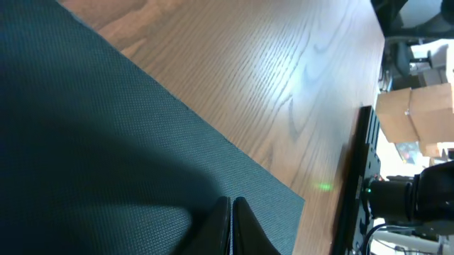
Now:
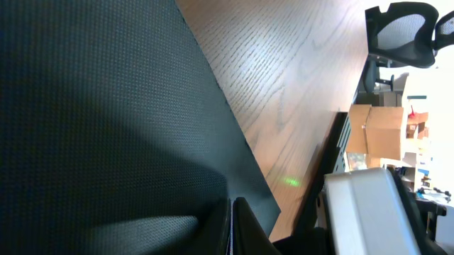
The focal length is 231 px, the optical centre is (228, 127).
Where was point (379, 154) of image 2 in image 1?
[433, 138]
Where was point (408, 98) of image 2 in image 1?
[453, 71]
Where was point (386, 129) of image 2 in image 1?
[434, 110]
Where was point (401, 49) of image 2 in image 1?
[430, 23]
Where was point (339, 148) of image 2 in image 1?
[368, 144]
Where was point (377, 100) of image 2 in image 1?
[417, 82]
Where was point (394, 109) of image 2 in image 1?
[439, 87]
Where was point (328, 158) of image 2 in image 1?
[358, 156]
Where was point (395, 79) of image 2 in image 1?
[433, 55]
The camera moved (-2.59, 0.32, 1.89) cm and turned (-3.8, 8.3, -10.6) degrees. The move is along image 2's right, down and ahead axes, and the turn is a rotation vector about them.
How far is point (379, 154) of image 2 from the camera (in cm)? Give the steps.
Same point in image 1: (433, 138)
Lens distortion: small
Without the rotation = (433, 138) rotated by (3.8, -8.3, 10.6) degrees = (376, 153)
Disparity in x = 376 − 379 = -3 px, too small to triangulate
Depth by eye ≈ 316.9 cm
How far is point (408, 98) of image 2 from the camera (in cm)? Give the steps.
Same point in image 1: (453, 71)
Lens distortion: small
Without the rotation = (453, 71) rotated by (3.8, -8.3, 10.6) degrees = (404, 98)
Disparity in x = 404 − 408 = -4 px, too small to triangulate
Depth by eye ≈ 333.6 cm
